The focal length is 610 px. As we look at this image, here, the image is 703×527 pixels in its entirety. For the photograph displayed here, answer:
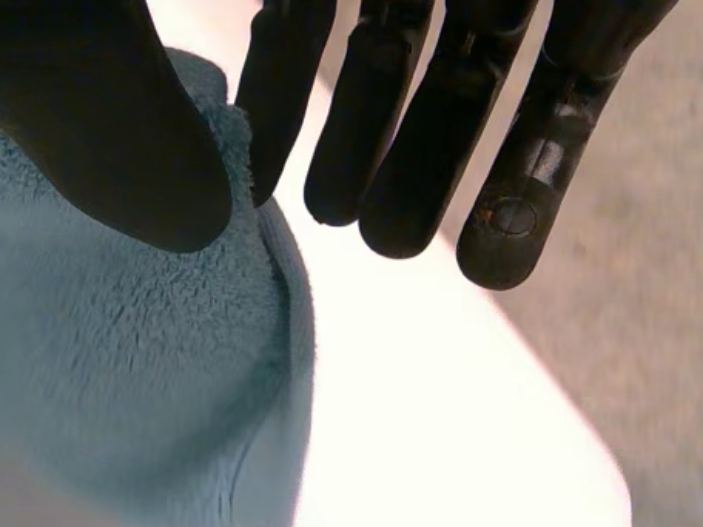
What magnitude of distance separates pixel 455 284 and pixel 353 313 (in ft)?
0.698

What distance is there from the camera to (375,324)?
0.472 metres

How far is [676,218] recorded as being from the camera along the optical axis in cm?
60.2

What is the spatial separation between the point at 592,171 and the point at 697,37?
0.142 meters

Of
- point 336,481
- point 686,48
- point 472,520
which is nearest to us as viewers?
point 336,481

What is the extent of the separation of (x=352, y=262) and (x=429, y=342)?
0.308 ft

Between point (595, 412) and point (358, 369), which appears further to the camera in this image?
point (595, 412)

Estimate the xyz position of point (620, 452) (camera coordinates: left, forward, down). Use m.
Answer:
(-0.293, 0.678, 0.207)

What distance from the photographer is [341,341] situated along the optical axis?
0.420 metres

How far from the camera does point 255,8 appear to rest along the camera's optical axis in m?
0.688

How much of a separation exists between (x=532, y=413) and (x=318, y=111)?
374mm

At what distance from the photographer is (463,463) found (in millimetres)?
436

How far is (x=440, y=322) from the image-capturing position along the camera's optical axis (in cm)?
55.8

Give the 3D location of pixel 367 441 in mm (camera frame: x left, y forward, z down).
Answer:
(-10, 372, 109)

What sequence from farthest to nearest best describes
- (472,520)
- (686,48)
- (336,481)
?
(686,48) → (472,520) → (336,481)

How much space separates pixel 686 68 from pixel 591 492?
1.309ft

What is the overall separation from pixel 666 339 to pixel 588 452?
0.139m

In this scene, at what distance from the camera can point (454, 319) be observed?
58.4cm

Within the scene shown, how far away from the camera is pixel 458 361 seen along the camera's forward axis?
1.761ft

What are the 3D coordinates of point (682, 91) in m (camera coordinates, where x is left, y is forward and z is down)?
(-0.301, 0.574, -0.157)

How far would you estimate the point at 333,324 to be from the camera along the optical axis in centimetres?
42.7

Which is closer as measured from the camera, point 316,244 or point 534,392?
point 316,244
